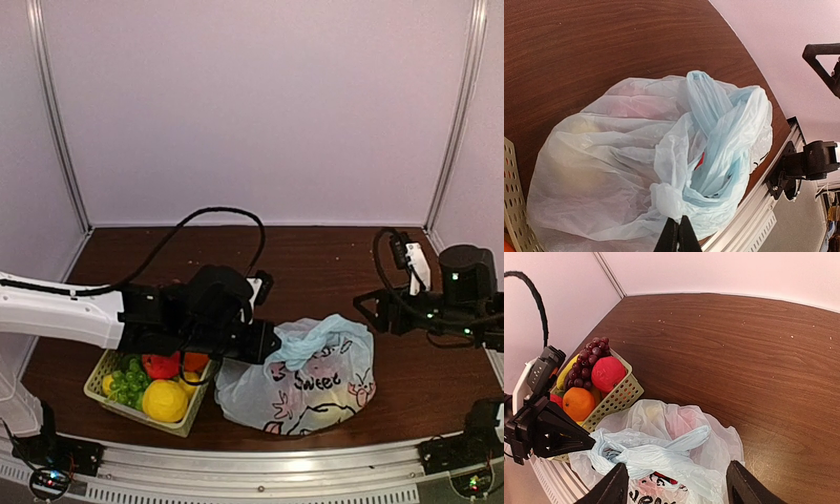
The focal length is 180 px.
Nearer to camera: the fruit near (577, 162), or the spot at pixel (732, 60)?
the fruit near (577, 162)
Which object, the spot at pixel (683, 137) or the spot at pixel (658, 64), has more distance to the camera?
the spot at pixel (658, 64)
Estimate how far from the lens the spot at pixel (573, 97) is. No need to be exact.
22cm
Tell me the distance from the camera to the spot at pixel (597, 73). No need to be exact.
25cm
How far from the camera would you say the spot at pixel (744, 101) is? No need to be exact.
13cm
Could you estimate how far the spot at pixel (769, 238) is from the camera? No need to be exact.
32cm
